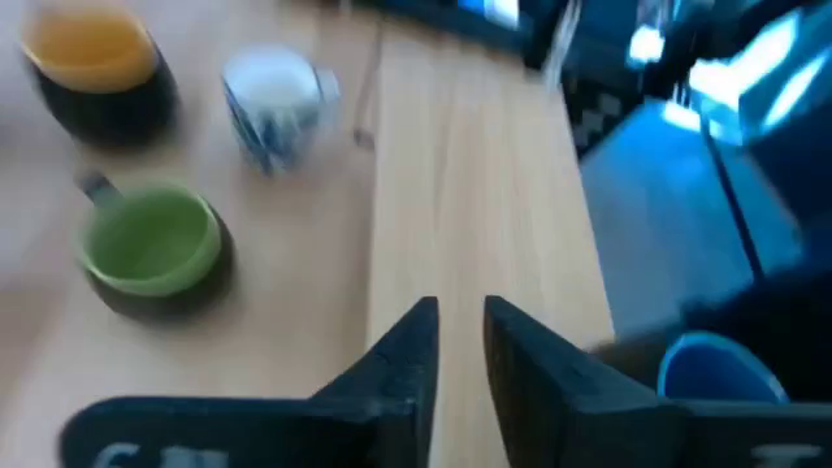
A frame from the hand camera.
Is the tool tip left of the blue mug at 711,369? Yes
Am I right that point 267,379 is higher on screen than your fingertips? No
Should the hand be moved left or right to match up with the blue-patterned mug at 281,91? Left
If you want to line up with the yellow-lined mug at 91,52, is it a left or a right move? Left
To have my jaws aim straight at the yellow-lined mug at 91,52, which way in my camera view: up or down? Up
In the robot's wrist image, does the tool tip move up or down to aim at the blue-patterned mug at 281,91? Up
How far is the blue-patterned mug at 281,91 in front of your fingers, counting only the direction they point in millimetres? 320 mm
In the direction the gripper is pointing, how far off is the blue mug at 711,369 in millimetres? 91 mm
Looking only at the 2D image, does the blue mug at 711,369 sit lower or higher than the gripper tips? Lower
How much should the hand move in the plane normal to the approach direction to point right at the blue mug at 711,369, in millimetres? 147 mm right; 89 mm down
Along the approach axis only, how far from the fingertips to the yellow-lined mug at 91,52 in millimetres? 297 mm
